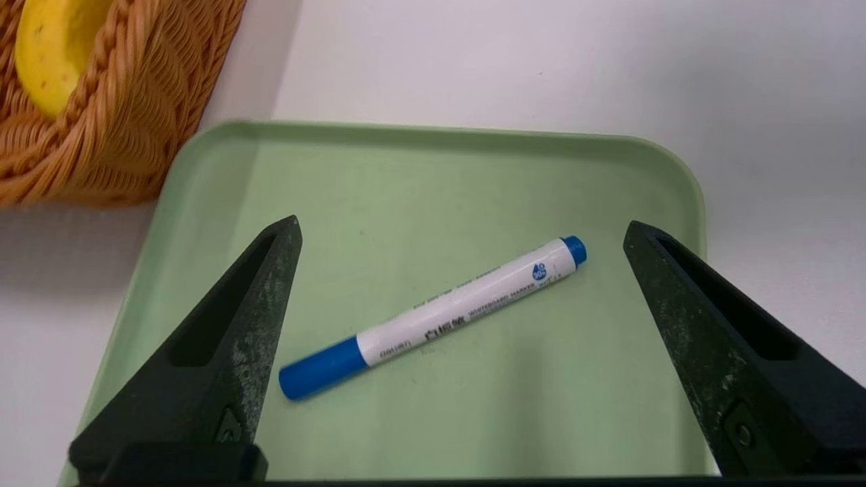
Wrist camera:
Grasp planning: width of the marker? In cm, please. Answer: Roughly 1.6 cm.
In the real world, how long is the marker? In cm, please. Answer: Roughly 14.4 cm.
